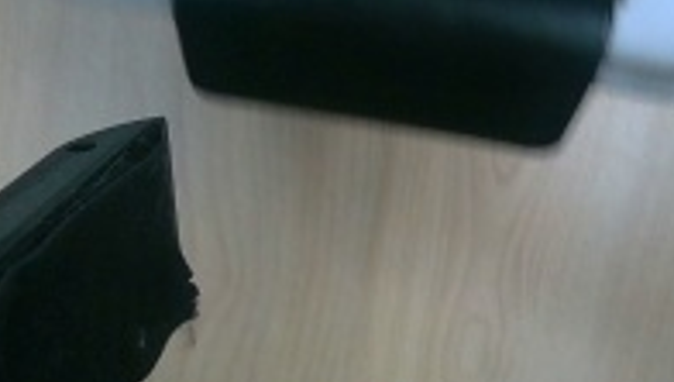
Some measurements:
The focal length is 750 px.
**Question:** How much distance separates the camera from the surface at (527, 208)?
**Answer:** 270mm

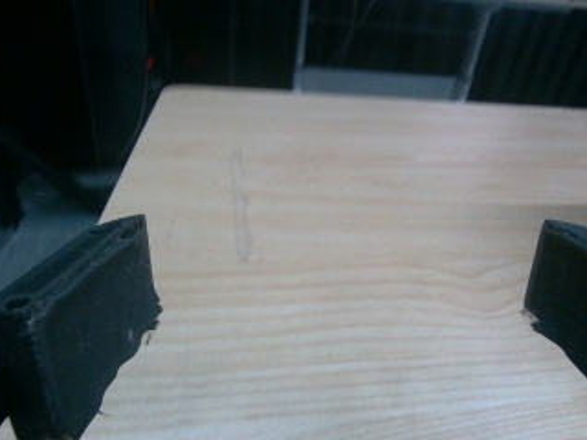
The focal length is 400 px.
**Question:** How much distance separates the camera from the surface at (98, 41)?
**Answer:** 1251mm

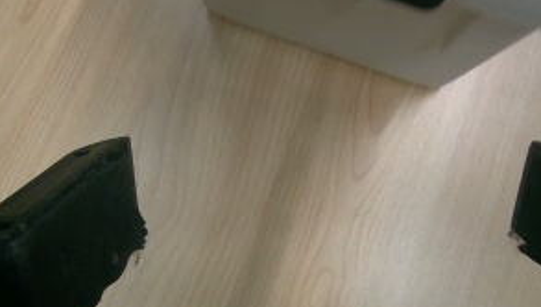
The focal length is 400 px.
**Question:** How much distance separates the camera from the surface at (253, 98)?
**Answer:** 241mm

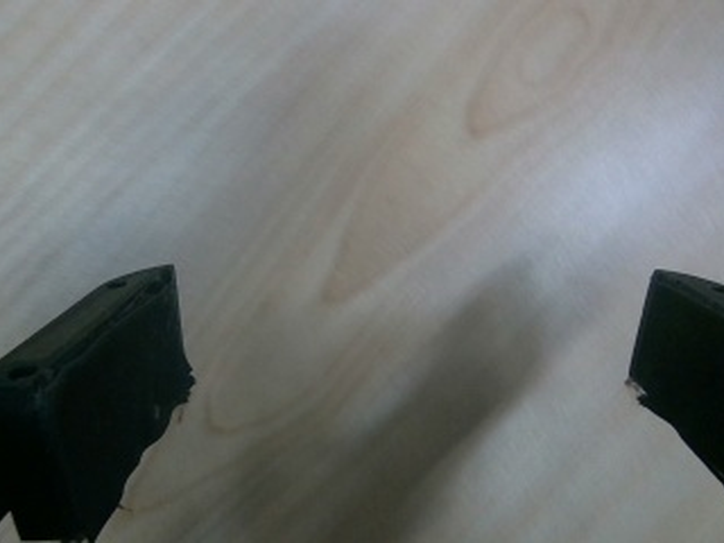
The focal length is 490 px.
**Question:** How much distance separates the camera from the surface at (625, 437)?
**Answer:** 123mm

